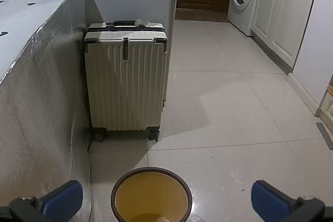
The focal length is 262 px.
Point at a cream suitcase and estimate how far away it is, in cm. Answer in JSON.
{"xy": [127, 78], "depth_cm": 110.0}
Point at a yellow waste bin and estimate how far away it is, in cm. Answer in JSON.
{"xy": [151, 208], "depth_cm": 98.1}
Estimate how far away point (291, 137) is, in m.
1.430
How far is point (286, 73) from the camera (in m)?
2.034
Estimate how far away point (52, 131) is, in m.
0.573
